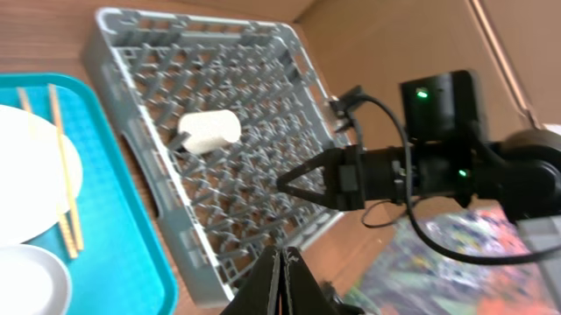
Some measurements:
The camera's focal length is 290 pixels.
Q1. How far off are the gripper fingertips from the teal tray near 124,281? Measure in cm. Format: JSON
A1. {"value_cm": 41.0}

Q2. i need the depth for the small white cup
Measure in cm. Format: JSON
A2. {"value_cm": 46.9}

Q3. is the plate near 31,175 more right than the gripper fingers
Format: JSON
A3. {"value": false}

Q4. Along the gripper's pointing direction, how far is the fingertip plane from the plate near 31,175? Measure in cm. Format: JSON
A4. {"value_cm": 25.3}

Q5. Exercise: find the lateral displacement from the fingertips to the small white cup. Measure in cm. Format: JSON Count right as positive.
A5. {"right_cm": -11.5}

